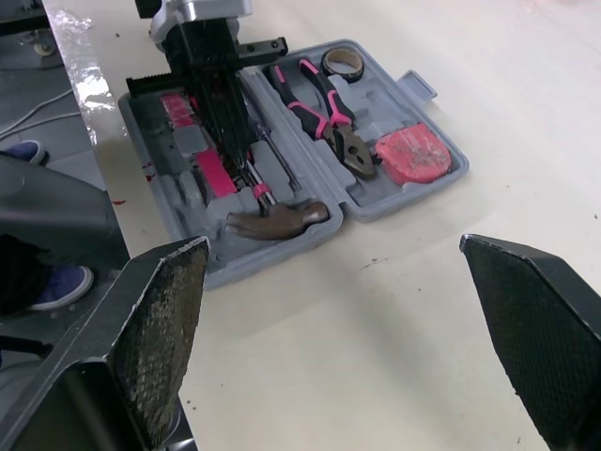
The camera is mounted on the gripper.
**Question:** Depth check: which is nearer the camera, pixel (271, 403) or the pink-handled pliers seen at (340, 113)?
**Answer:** pixel (271, 403)

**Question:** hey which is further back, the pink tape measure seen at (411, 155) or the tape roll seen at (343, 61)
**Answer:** the tape roll

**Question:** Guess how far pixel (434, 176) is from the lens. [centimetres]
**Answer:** about 29.7 centimetres

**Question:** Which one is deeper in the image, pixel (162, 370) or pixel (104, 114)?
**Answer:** pixel (104, 114)

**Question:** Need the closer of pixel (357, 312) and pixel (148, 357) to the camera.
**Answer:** pixel (148, 357)

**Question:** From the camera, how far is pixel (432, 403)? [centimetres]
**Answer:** about 23.0 centimetres

